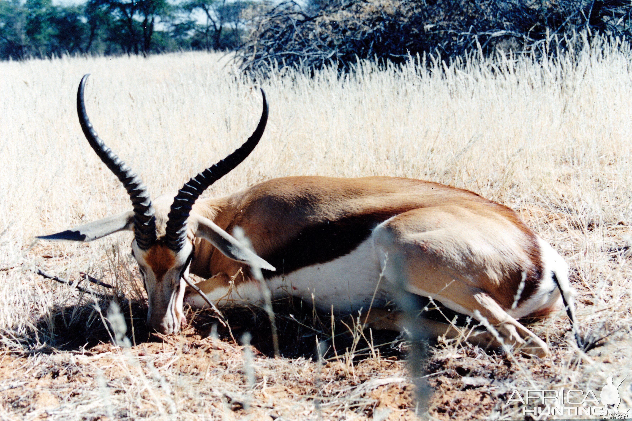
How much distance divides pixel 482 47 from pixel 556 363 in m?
7.85

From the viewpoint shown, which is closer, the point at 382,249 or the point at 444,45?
the point at 382,249

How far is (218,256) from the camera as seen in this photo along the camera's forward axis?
11.5 feet

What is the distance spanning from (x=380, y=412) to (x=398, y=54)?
8.77m

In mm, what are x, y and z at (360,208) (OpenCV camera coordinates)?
(295, -14, 3088)

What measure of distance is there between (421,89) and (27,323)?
5610mm

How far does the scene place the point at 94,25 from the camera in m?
37.7

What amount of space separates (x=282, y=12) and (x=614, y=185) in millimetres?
8472

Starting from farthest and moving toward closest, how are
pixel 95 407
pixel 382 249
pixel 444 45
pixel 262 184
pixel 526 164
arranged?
pixel 444 45 > pixel 526 164 > pixel 262 184 > pixel 382 249 > pixel 95 407

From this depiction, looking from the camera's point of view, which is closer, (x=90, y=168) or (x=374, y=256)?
(x=374, y=256)

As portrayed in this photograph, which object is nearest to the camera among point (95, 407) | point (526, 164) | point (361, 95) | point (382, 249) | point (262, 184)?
point (95, 407)

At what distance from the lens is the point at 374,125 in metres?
6.07

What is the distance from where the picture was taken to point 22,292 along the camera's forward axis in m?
3.28

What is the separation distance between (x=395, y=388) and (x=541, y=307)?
1.05 metres

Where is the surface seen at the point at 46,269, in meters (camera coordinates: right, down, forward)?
(-2.21, 0.49, 3.81)

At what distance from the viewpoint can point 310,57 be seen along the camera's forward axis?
9852 mm

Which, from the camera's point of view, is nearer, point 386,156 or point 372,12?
point 386,156

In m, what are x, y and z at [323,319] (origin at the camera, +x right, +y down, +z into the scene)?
(0.05, 0.76, 3.23)

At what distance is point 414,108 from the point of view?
20.9ft

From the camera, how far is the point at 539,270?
264cm

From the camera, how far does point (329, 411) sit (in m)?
2.27

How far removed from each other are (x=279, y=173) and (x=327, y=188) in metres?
2.28

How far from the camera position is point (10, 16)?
36.9 meters
